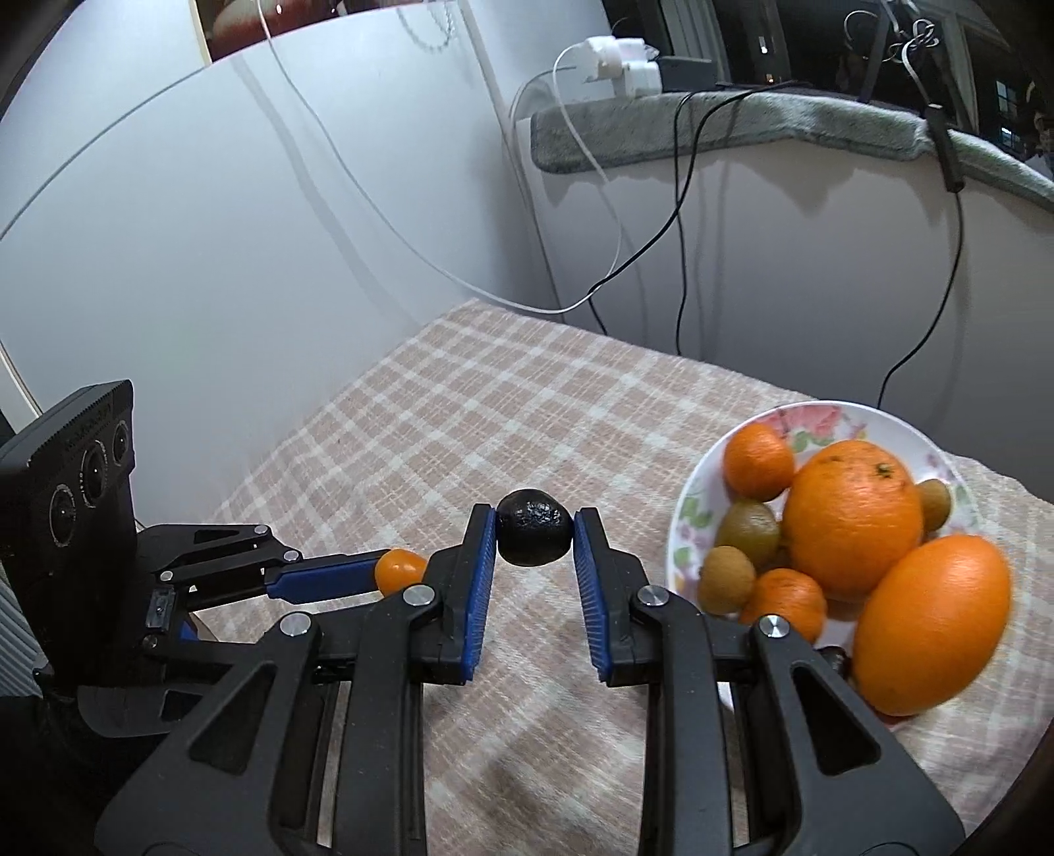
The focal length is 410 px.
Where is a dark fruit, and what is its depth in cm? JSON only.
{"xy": [533, 535], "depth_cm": 11.2}
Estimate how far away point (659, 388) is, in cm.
28.0
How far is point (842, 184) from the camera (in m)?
0.22
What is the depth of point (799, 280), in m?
0.31
